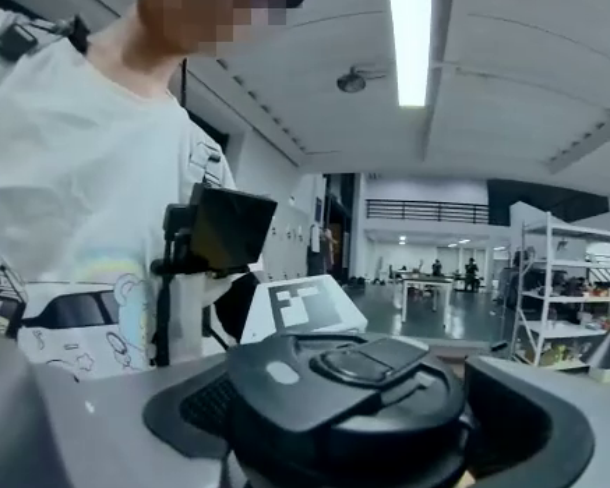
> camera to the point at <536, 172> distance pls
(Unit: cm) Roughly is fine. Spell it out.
one hundred sixty-eight centimetres
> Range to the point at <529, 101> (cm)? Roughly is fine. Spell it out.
ninety-seven centimetres
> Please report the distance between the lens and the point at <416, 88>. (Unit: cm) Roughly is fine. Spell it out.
one hundred eight centimetres
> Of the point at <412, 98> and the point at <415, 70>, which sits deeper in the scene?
the point at <412, 98>
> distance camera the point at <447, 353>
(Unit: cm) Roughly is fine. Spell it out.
two hundred three centimetres
